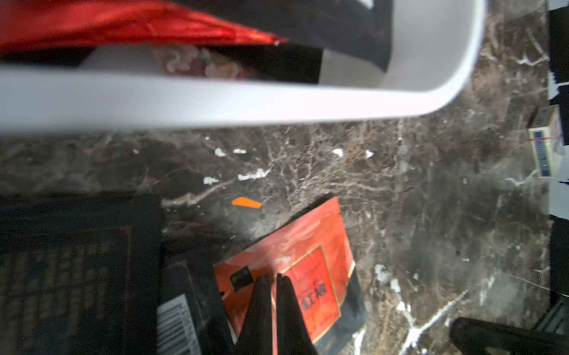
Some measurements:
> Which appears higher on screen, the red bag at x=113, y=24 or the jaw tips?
the red bag at x=113, y=24
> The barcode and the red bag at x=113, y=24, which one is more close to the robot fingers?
the barcode
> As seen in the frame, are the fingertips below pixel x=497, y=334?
no
